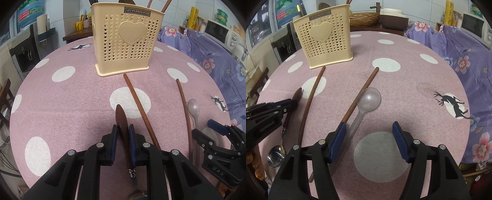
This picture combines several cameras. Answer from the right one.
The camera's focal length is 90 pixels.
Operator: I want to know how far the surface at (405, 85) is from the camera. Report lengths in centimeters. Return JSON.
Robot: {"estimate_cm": 17.6}
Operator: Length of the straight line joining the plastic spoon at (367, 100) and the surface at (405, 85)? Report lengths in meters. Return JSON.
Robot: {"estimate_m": 0.084}
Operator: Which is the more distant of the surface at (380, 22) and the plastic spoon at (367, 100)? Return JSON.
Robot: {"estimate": "surface at (380, 22)"}
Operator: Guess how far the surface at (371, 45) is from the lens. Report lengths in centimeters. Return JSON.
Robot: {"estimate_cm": 31.1}
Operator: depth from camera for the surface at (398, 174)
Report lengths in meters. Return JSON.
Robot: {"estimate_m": 0.084}
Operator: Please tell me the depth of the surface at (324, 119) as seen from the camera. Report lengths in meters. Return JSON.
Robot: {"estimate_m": 0.133}
